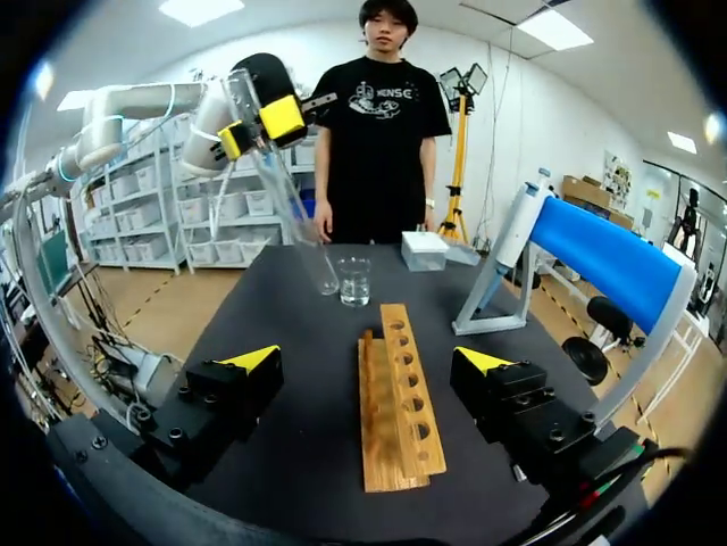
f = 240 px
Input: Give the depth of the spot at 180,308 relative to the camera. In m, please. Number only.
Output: 1.51
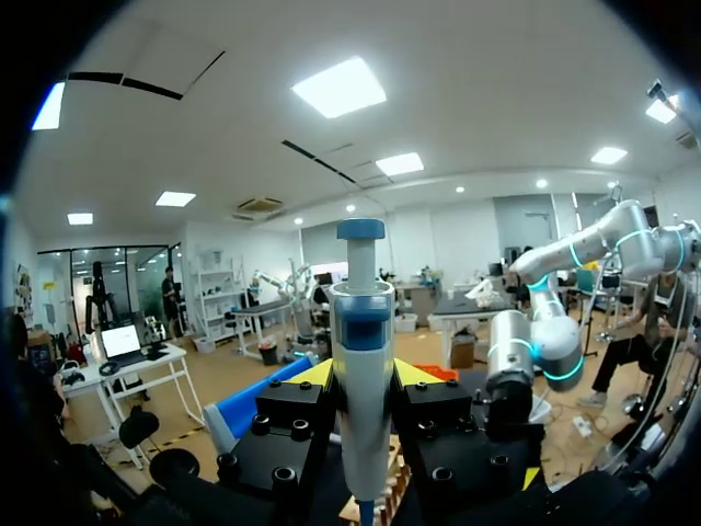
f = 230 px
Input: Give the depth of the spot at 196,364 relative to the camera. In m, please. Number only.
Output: 2.75
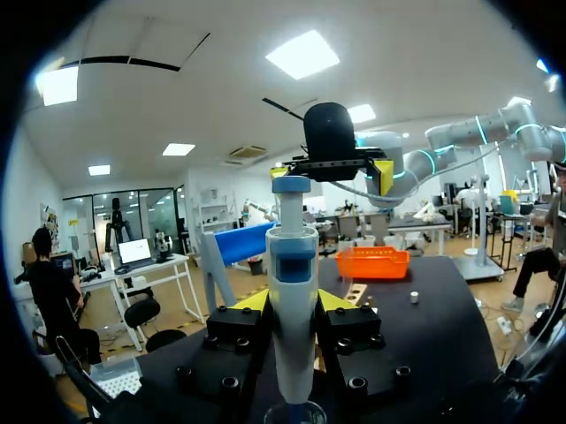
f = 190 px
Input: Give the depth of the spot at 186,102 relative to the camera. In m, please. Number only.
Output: 1.82
